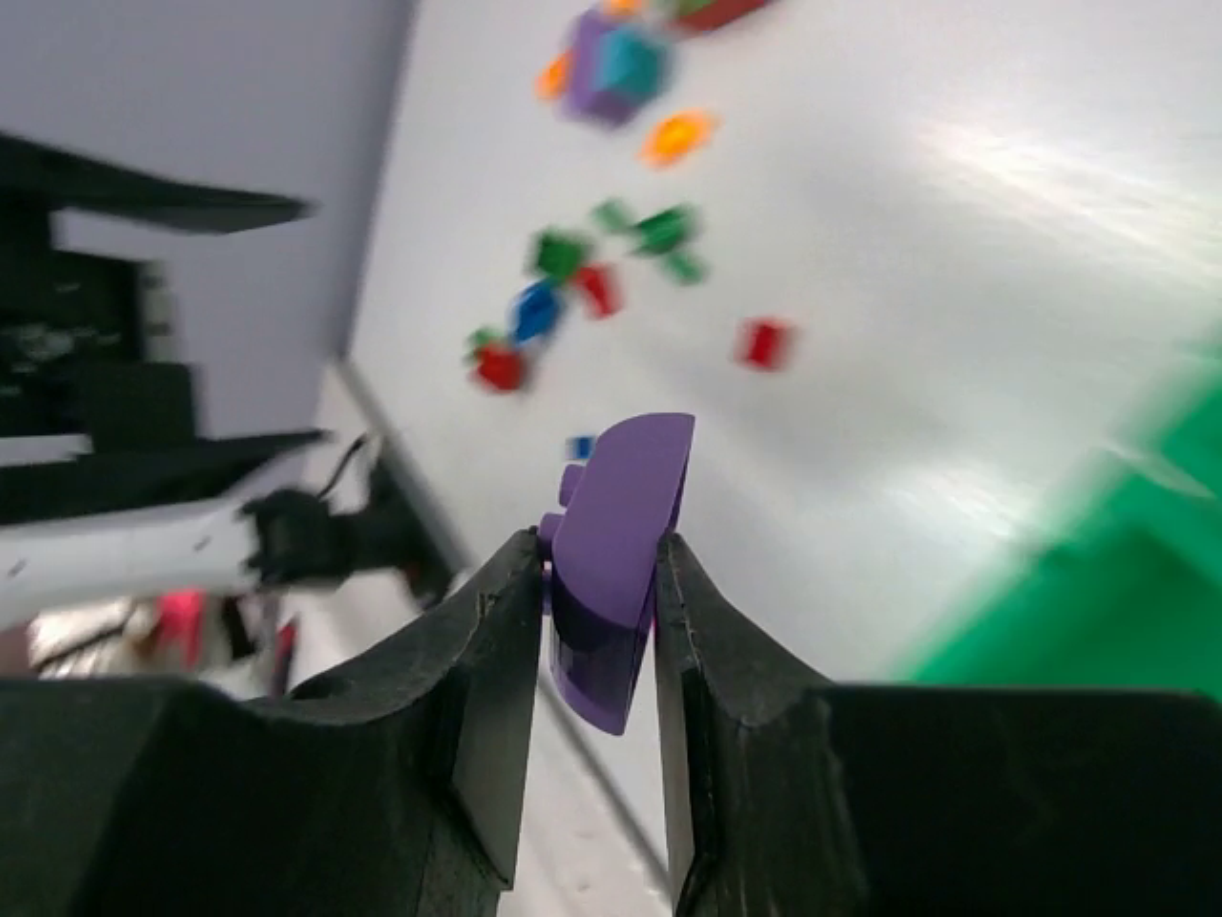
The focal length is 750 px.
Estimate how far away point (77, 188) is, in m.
0.256
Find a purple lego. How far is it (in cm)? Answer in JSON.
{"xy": [621, 497], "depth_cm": 14.5}
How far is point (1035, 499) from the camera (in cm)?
28.8
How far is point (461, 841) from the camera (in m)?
0.076
